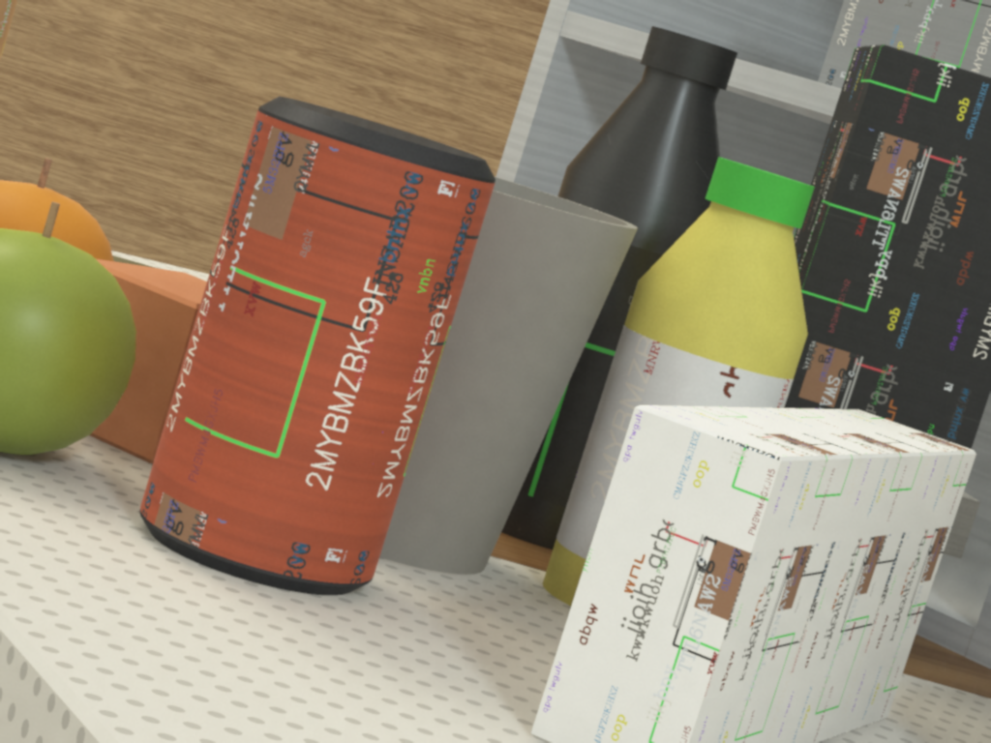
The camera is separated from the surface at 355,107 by 427.5 centimeters.
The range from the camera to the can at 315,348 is 65.2 centimeters.
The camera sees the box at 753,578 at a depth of 58.2 centimeters.
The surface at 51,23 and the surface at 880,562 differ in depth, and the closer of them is the surface at 880,562.
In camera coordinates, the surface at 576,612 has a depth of 59.3 centimeters.
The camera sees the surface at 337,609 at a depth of 66.3 centimeters.
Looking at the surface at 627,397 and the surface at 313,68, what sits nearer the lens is the surface at 627,397.
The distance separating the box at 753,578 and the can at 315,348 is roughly 13.7 centimeters.
